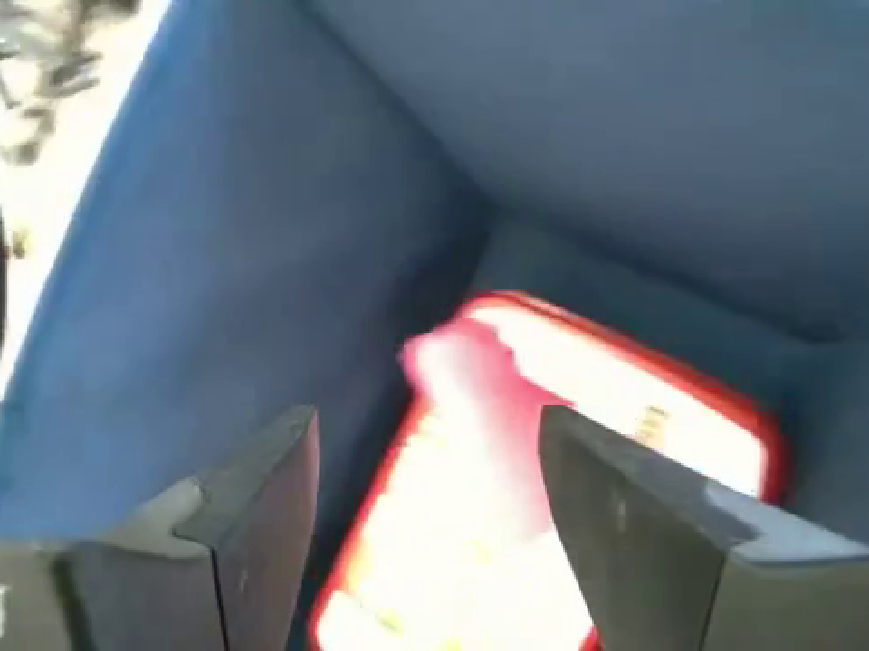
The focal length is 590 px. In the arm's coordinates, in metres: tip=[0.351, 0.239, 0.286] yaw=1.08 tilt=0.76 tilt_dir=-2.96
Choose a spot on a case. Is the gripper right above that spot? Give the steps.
Case: pixel (496, 443)
Going straight down, the gripper lands at: (618, 450)
Error right in the picture: about -0.053 m
Error up in the picture: about 0.004 m
Picture right, in the arm's axes = (cos(yaw), sin(yaw)) = (cos(1.08), sin(1.08)) = (0.471, 0.882)
Picture up, in the arm's axes = (-sin(yaw), cos(yaw)) = (-0.882, 0.471)
Move = error right * picture right + error up * picture up = -0.053 * (0.471, 0.882) + 0.004 * (-0.882, 0.471) = (-0.028, -0.045) m
Goal = tip + move = (0.351, 0.239) + (-0.028, -0.045) = (0.323, 0.194) m
Distance to move = sqrt((-0.028)^2 + (-0.045)^2) = 0.053 m
Lined up (within 0.02 m)? 0.053 >= 0.02, so no
